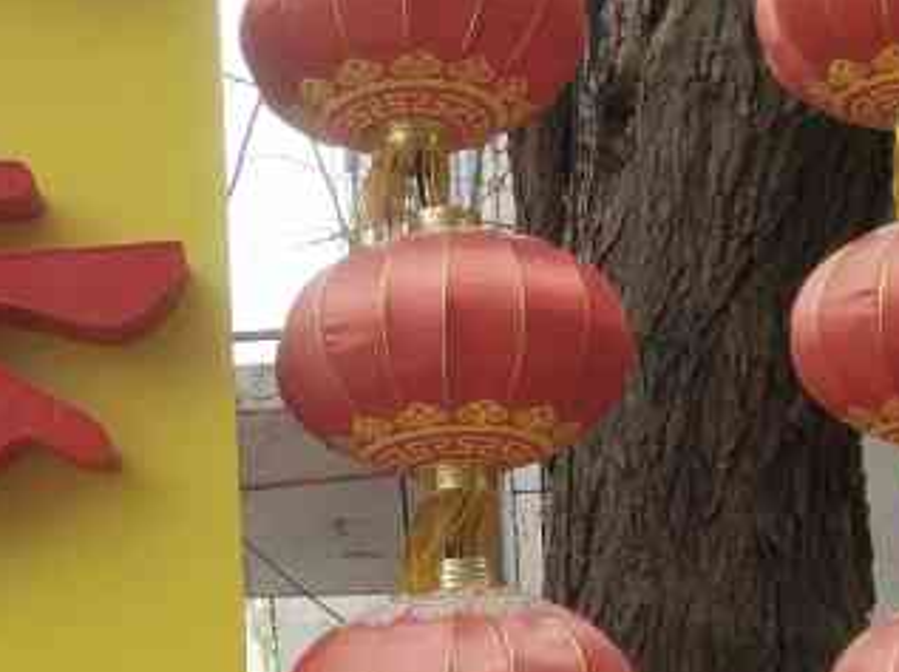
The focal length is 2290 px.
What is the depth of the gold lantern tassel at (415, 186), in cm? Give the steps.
Opposite edges: (403, 130), (403, 233)
Real size ≈ 16.3 cm
Size in pixels = 233 − 130 = 103 px
Distance = focal length × real size ÷ size in pixels = 2290 × 16.3 ÷ 103 = 362.4 cm
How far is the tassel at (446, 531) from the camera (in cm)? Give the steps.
Opposite edges: (437, 469), (437, 589)
Real size ≈ 18.4 cm
Size in pixels = 589 − 469 = 120 px
Distance = focal length × real size ÷ size in pixels = 2290 × 18.4 ÷ 120 = 351.1 cm
